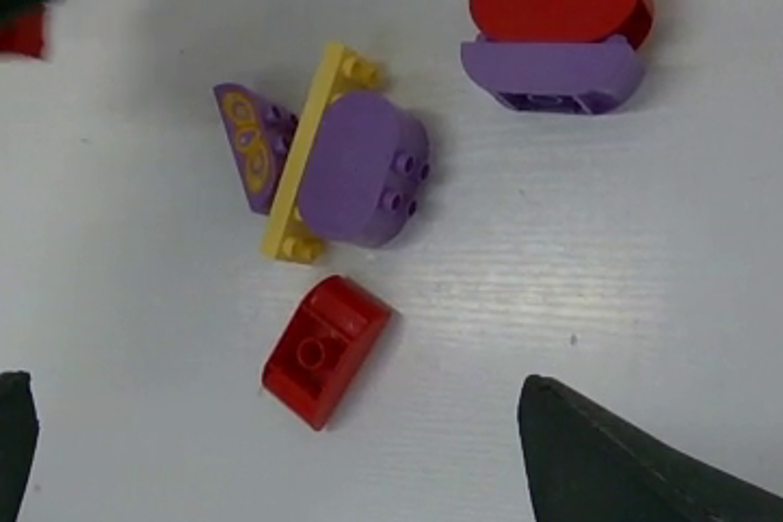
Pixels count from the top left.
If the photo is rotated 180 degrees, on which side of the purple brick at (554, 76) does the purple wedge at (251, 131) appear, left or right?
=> Right.
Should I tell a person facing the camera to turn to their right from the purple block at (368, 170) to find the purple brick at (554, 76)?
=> No.
